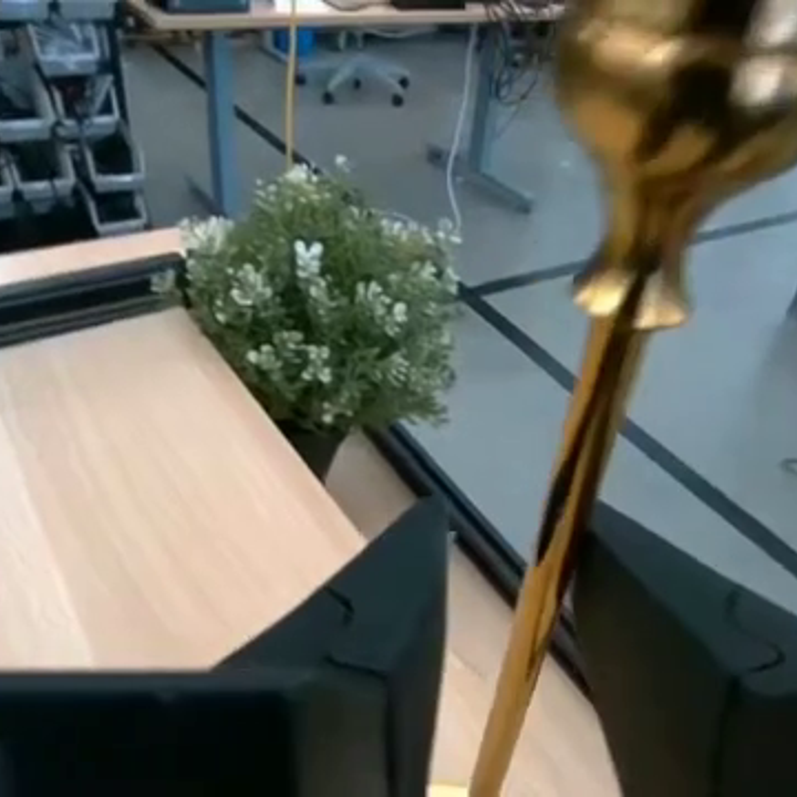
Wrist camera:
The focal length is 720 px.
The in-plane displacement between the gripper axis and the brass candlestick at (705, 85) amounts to 0.012 m right and 0.059 m up.
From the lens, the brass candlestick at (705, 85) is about 0.057 m away.
